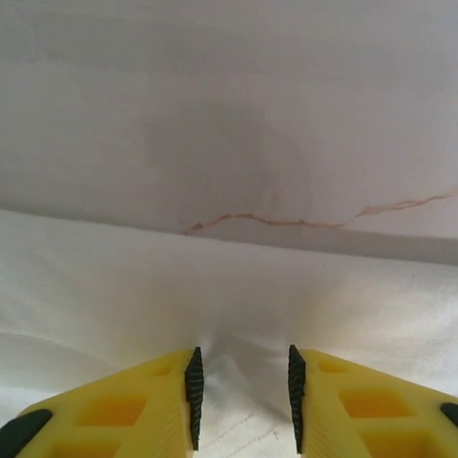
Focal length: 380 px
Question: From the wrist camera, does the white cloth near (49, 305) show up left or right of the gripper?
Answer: Left.

